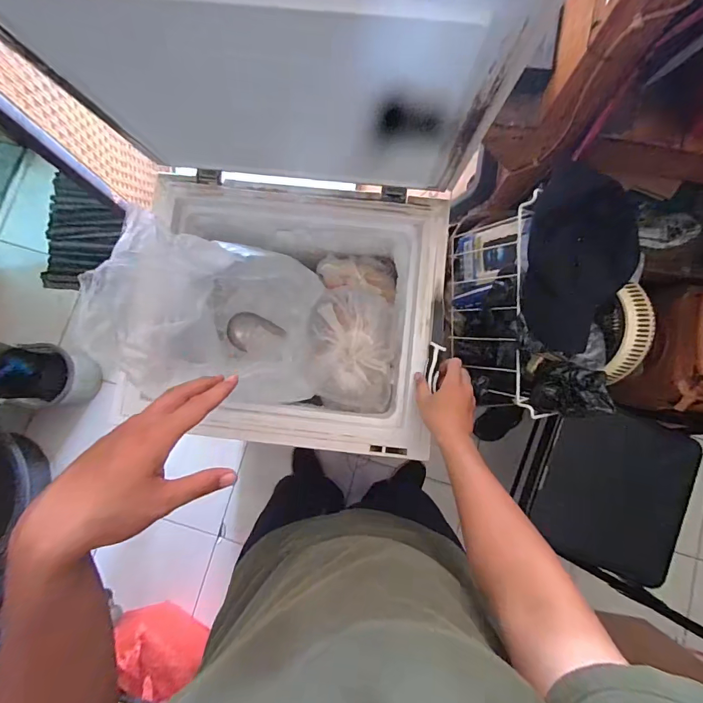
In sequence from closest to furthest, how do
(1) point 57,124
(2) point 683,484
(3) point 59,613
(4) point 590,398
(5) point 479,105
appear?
1. (3) point 59,613
2. (5) point 479,105
3. (4) point 590,398
4. (1) point 57,124
5. (2) point 683,484

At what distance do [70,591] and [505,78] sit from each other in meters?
0.568

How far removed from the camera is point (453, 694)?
227 mm

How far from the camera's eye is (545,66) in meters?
0.597

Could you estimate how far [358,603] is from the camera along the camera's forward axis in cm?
37.1

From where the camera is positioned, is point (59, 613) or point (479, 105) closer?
point (59, 613)

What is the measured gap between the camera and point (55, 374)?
1.362m

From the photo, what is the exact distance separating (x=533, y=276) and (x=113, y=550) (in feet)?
4.971

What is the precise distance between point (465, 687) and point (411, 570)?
0.243 meters

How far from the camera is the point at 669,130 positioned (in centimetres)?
59.8

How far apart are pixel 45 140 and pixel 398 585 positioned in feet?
3.393

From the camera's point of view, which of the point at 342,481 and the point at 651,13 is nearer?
the point at 651,13

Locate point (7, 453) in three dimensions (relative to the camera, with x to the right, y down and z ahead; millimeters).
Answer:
(-1114, 330, 1299)

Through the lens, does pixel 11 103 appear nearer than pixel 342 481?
Yes

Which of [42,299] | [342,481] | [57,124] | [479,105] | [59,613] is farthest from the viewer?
[42,299]

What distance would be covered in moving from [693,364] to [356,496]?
1013mm

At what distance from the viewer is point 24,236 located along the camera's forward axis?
1560mm

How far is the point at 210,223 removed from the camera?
2.445ft

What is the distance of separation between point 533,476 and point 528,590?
69.6 centimetres

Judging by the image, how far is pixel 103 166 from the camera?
3.430 ft

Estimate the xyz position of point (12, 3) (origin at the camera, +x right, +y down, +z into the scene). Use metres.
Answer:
(-0.320, -0.329, 0.379)

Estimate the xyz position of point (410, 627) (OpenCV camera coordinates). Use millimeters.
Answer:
(42, 198, 288)

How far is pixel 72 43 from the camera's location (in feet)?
1.474
